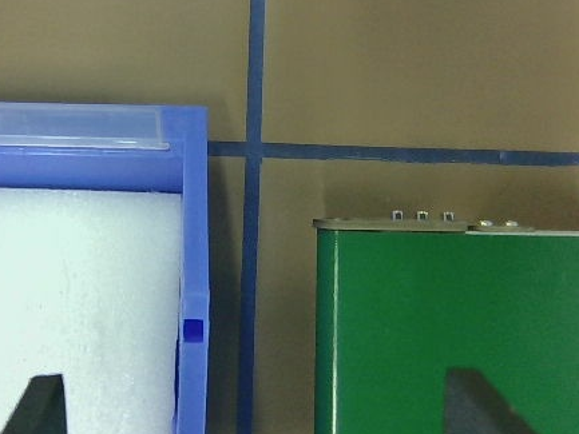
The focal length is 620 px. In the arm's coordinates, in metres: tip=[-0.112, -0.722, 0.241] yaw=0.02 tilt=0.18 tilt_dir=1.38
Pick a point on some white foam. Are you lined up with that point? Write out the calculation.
White foam: at (20, 283)
Where the gripper would land: (210, 278)
Offset right in the image ≈ -0.115 m
Offset up in the image ≈ 0.003 m
Image right, in the arm's axes = (cos(yaw), sin(yaw)) = (cos(0.02), sin(0.02)) = (1.000, 0.020)
Image up, in the arm's axes = (-sin(yaw), cos(yaw)) = (-0.020, 1.000)
Move = offset right × image right + offset up × image up = -0.115 × (1.000, 0.020) + 0.003 × (-0.020, 1.000) = (-0.115, 0.001) m
Goal = tip + move = (-0.112, -0.722) + (-0.115, 0.001) = (-0.227, -0.721) m
Length of the move = √((-0.115)² + 0.001²) = 0.115 m
Lined up (within 0.02 m)? 0.115 ≥ 0.02, so no
